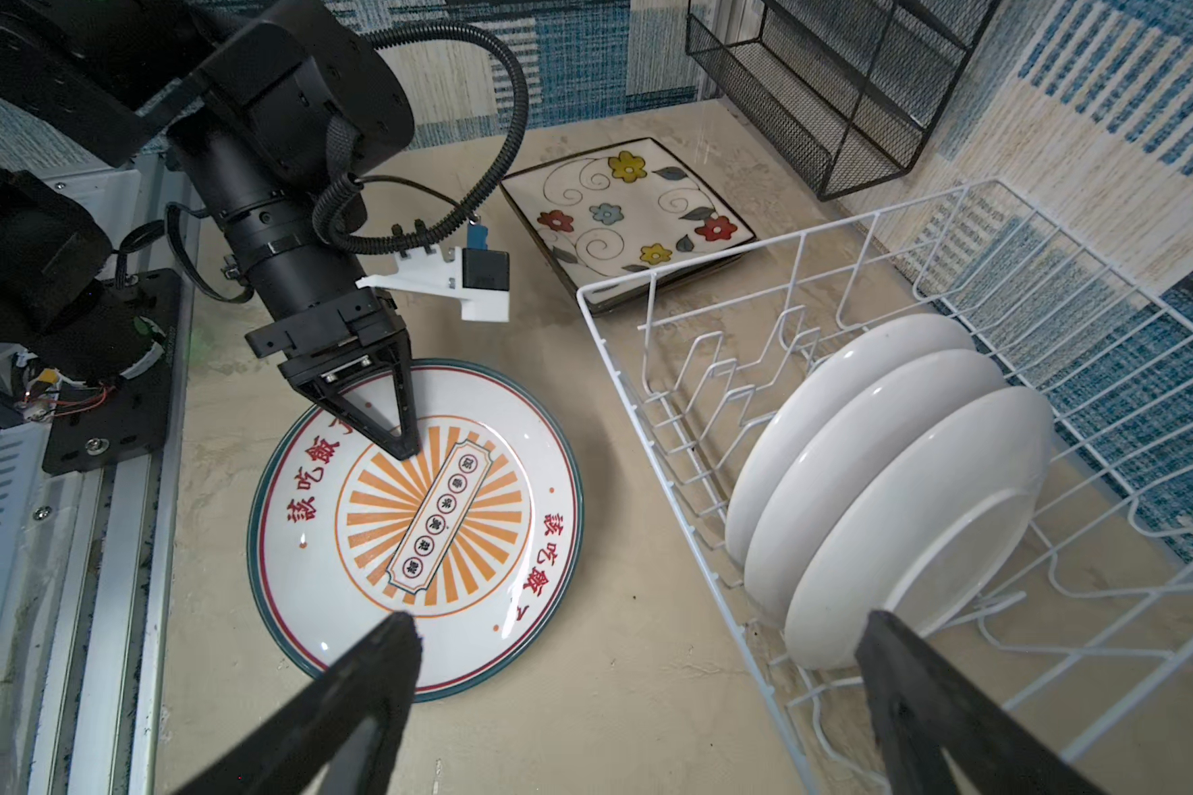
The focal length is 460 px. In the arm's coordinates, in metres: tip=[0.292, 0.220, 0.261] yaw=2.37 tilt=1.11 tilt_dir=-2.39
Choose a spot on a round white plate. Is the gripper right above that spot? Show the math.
Round white plate: at (928, 532)
Spot straight below the gripper: (599, 712)
Gap right in the image ≈ 0.149 m
Gap up in the image ≈ 0.061 m
Image right, in the arm's axes = (cos(yaw), sin(yaw)) = (cos(2.37), sin(2.37)) = (-0.717, 0.697)
Image up, in the arm's axes = (-sin(yaw), cos(yaw)) = (-0.697, -0.717)
Move = gap right × image right + gap up × image up = 0.149 × (-0.717, 0.697) + 0.061 × (-0.697, -0.717) = (-0.149, 0.060) m
Goal = tip + move = (0.292, 0.220) + (-0.149, 0.060) = (0.143, 0.280) m
Distance to move = √((-0.149)² + 0.060²) = 0.161 m
Lined up (within 0.02 m)? 0.161 ≥ 0.02, so no
